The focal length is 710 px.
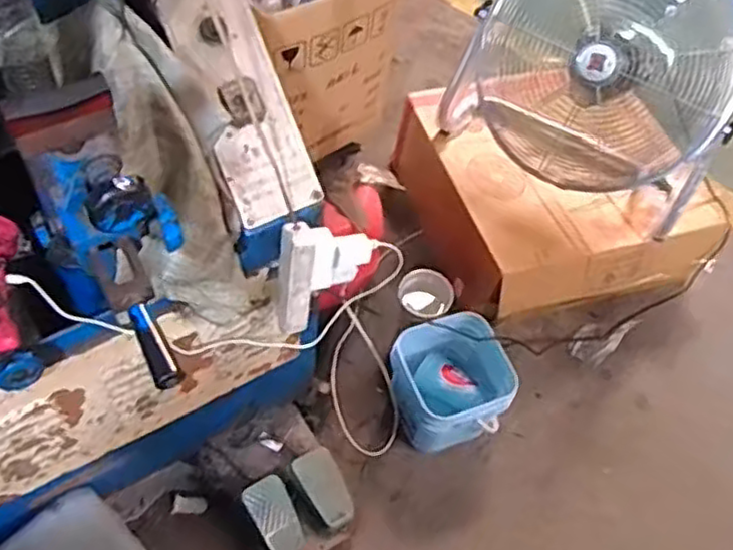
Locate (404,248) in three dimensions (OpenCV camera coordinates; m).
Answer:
(0.097, -0.068, 1.828)

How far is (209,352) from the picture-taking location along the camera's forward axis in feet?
3.604

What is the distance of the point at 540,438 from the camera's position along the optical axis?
4.977 ft

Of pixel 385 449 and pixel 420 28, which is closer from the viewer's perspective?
pixel 385 449

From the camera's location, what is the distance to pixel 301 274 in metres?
0.999

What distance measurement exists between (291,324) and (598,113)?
861 millimetres

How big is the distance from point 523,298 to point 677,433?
457mm

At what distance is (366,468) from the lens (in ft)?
4.699

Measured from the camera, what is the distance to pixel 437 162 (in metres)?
1.720

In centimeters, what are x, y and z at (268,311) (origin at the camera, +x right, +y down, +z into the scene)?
(-15.4, 5.7, 110.8)

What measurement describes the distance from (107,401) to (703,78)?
1.283 metres

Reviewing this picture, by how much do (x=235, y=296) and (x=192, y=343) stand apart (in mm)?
113

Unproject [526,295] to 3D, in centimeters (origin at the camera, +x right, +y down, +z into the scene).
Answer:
(34.3, 4.4, 154.1)

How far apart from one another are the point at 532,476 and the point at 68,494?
88.7 cm

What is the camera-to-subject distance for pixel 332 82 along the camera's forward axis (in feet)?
4.317

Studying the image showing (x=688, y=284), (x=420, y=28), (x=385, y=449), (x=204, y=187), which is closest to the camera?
(x=204, y=187)

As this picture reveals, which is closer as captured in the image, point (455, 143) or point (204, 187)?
point (204, 187)

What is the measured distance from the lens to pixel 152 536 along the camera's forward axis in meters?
1.325

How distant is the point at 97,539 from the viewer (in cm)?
110.4

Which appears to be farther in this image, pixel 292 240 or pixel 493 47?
pixel 493 47

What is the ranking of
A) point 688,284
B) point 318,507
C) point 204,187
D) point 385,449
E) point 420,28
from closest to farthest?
1. point 204,187
2. point 318,507
3. point 385,449
4. point 688,284
5. point 420,28

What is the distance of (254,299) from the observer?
1.061 m

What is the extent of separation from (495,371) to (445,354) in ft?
0.476
